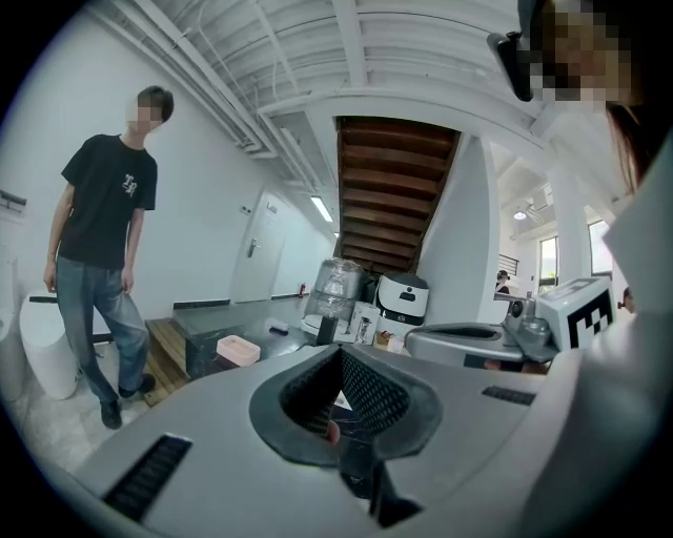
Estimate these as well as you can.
[request] Taking depth into account, what's the distance between the staircase underside near x=394, y=189 and the counter near x=199, y=338, in feet? No need to be exact. Leave out the unit.
[reply] 7
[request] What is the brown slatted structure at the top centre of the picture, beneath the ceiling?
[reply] The underside of a wooden staircase
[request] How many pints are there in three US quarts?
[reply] There are six pints in three US quarts.
[request] Tell me if the staircase underside near x=394, y=189 is beyond 4 feet from the camera.
[reply] Yes
[request] Distance from camera: which is greater, the spot at x=299, y=168 or the counter near x=199, y=338?
[reply] spot at x=299, y=168
[request] Is the spot at x=269, y=288 nearer to the camera than the spot near x=240, y=350, or the other way round?
[reply] spot near x=240, y=350
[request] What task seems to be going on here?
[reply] No clear task is under way; a person is just standing in the room while the device is held or worn nearby.
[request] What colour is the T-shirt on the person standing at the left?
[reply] The T-shirt is black.
